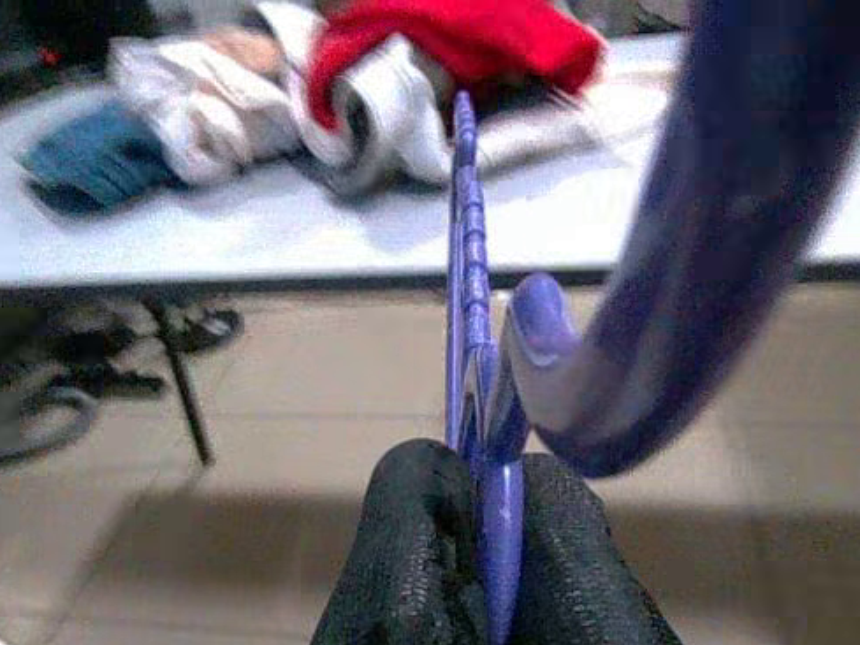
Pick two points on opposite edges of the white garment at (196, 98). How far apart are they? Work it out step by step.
Physical span ≈ 8.5 cm
Endpoints: (154, 129), (243, 66)
Apparent span = √((243 − 154)² + (129 − 66)²) = 109 px
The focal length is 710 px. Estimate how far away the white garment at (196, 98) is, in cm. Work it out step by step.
Distance = focal length × physical span / apparent span = 710 × 8.5 / 109 = 55.4 cm
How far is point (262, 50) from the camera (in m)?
0.574
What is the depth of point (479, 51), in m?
0.468
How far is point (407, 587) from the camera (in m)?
0.063
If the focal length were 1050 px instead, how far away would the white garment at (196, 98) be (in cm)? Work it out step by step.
Distance = focal length × physical span / apparent span = 1050 × 8.5 / 109 = 81.9 cm
